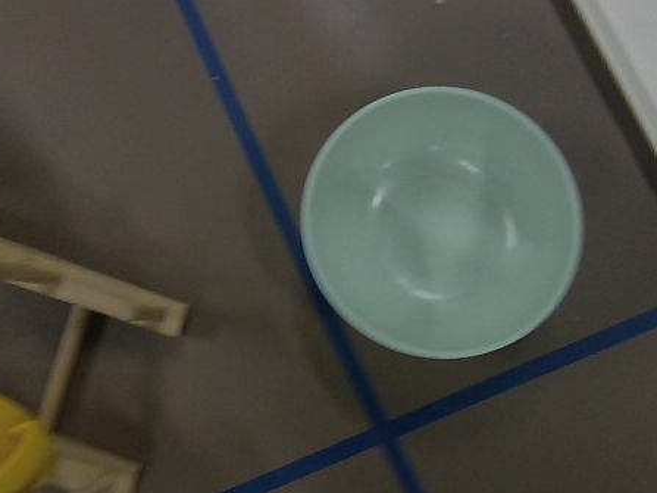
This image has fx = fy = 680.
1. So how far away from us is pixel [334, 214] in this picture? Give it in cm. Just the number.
36
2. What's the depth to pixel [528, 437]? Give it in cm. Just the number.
37
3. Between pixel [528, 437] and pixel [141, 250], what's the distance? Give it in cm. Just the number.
25
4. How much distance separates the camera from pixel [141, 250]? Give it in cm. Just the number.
41
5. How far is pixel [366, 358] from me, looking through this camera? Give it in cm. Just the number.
39
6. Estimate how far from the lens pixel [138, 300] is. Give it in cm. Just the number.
39
